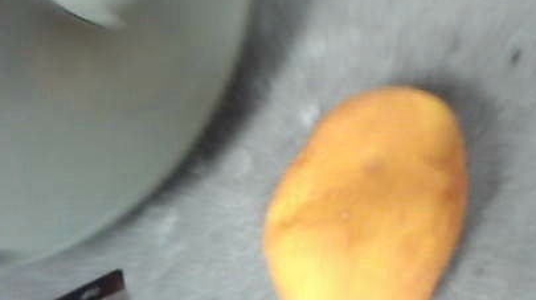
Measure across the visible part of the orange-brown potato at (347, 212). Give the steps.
Real span ≈ 6.2 cm
Edge pixels: (282, 181), (447, 261)
Span in pixels = √((447 − 282)² + (261 − 181)²) = 183 px
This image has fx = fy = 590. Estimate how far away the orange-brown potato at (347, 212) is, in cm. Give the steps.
Depth = focal length × real span ÷ span in pixels = 590 × 6.2 ÷ 183 = 20.0 cm
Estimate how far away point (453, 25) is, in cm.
24.5
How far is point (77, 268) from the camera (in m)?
0.280
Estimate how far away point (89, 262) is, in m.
0.279
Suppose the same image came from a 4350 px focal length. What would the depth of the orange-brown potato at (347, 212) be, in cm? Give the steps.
Depth = focal length × real span ÷ span in pixels = 4350 × 6.2 ÷ 183 = 147.4 cm
